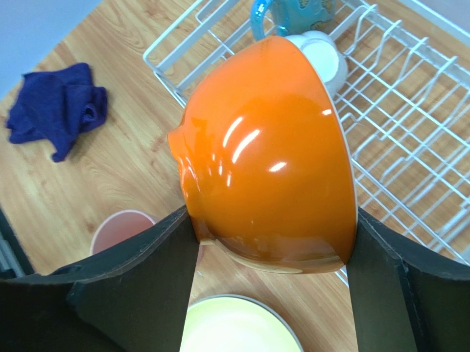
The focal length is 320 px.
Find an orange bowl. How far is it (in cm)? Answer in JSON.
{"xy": [259, 145], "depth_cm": 10.4}
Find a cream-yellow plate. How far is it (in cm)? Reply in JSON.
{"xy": [233, 324], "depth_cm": 39.8}
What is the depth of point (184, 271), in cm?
12.2
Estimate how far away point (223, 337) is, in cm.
39.9
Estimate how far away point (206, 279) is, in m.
0.43
